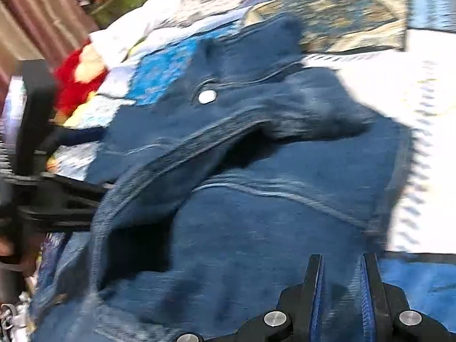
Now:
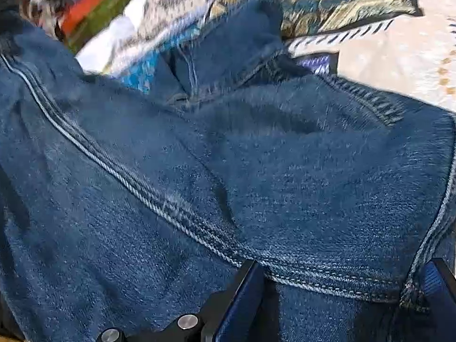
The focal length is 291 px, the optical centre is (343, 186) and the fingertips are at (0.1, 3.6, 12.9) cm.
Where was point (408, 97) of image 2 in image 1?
[377, 108]
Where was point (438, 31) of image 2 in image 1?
[413, 64]
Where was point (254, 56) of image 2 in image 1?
[277, 61]
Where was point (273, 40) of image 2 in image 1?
[294, 52]
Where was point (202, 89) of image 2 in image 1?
[232, 78]
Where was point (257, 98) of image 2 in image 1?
[275, 91]
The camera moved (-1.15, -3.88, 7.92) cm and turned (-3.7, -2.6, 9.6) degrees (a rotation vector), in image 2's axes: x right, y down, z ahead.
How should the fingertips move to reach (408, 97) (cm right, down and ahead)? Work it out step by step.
In image 1: (377, 108)
Lens distortion: too large to triangulate
Depth by eye ≈ 15.7 cm
Right of the camera ≈ 3.7 cm
Down from the camera ≈ -5.0 cm
From the fingertips = (right, down, depth) - fingertips = (3.7, -5.0, 15.7) - (0.1, 3.6, 12.9) = (3.6, -8.6, 2.8) cm
Would the fingertips close on that exact spot? no
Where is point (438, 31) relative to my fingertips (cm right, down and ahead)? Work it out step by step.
In image 1: (413, 64)
Lens distortion: too large to triangulate
Depth by eye ≈ 19.5 cm
Right of the camera ≈ 7.4 cm
Down from the camera ≈ -12.1 cm
From the fingertips = (right, down, depth) - fingertips = (7.4, -12.1, 19.5) - (0.1, 3.6, 12.9) = (7.3, -15.7, 6.6) cm
Would the fingertips close on that exact spot? no
